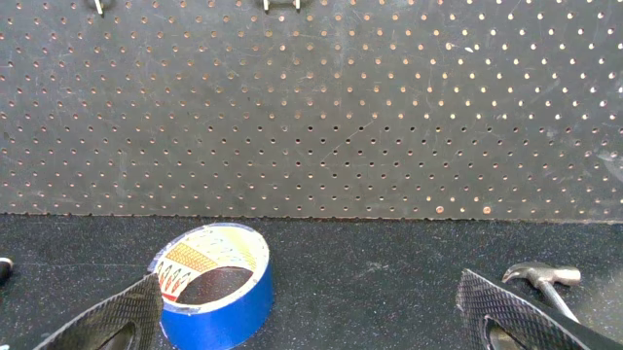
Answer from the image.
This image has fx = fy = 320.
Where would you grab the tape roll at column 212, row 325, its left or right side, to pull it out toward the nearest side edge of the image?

Left

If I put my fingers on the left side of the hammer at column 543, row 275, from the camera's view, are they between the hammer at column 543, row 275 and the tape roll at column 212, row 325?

Yes

